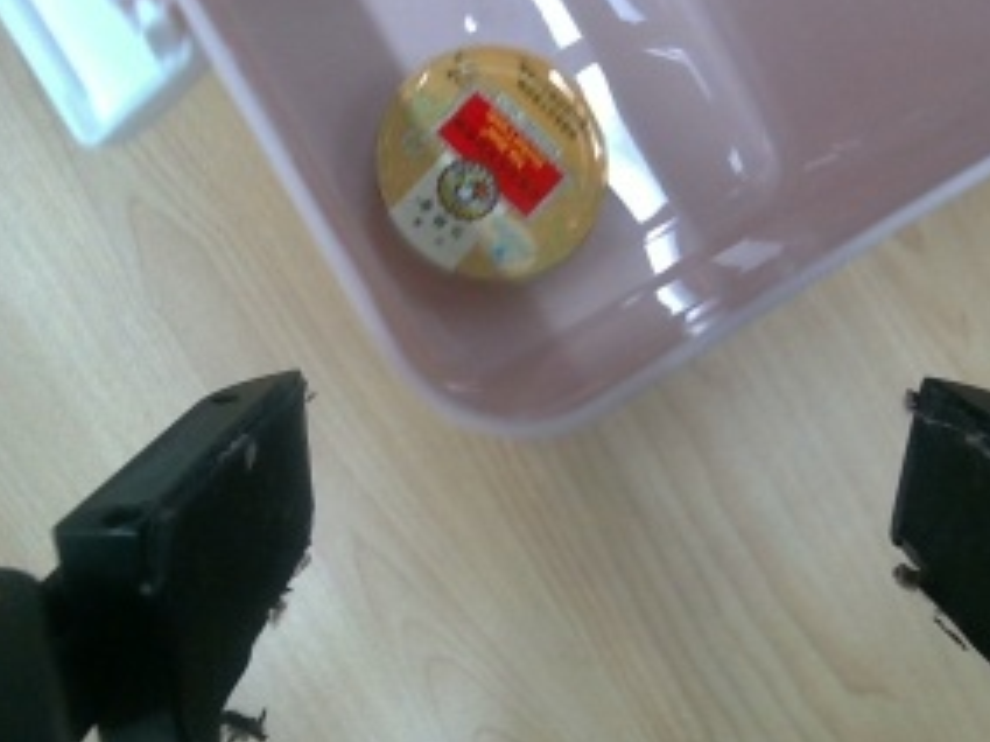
Question: Ignore everything else; how wide is the round gold candy tin, in inches?
Answer: 2.6 inches

